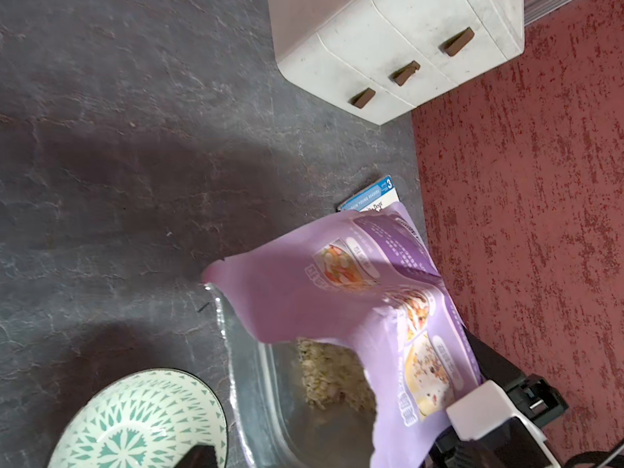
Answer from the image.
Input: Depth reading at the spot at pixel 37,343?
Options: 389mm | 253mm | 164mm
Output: 253mm
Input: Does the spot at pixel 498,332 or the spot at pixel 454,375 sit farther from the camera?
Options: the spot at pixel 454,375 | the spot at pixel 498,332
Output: the spot at pixel 498,332
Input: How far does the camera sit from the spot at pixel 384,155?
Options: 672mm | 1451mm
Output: 672mm
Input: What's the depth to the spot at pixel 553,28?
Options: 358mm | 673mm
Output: 673mm
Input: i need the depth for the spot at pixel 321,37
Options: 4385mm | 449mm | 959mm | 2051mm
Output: 449mm
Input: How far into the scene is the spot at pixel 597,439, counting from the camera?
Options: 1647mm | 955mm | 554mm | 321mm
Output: 554mm
